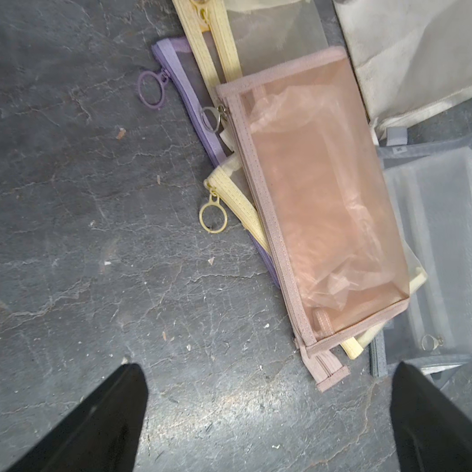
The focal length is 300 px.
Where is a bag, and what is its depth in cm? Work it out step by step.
Pixel: (293, 109)
Edge pixels: (278, 65), (364, 330)
Size in the image = sqrt((364 - 278)^2 + (330 - 65)^2) = 279 px
Physical size ≈ 22.4 cm
Depth = focal length * physical size / size in the image = 300 * 22.4 / 279 = 24.1 cm
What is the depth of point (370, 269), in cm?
28.1
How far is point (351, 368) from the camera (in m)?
0.319
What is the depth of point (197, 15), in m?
0.236
